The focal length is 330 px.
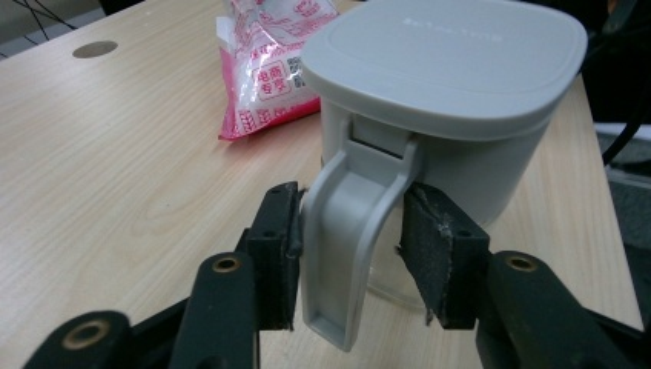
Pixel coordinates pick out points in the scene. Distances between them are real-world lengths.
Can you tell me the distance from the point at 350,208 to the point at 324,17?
0.263 metres

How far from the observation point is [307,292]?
0.099 meters

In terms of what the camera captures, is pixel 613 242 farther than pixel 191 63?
No

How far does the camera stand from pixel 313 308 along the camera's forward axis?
0.347 ft

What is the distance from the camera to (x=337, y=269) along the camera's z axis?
95mm

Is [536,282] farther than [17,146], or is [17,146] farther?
[17,146]

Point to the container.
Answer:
[492,174]

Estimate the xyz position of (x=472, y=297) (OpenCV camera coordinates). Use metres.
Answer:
(0.033, 0.026, 0.075)

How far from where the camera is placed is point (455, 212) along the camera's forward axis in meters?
0.082

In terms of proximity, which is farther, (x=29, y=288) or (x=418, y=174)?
(x=29, y=288)

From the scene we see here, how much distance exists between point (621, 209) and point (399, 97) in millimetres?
1414

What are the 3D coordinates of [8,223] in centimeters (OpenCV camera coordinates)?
(-19.6, 2.4, 20.4)

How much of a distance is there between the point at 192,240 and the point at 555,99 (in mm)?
181

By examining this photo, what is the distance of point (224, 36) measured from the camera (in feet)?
0.923

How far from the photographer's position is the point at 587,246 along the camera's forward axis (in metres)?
0.182

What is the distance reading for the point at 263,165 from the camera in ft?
0.773

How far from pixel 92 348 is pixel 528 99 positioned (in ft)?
0.322

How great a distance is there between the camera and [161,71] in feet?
1.129
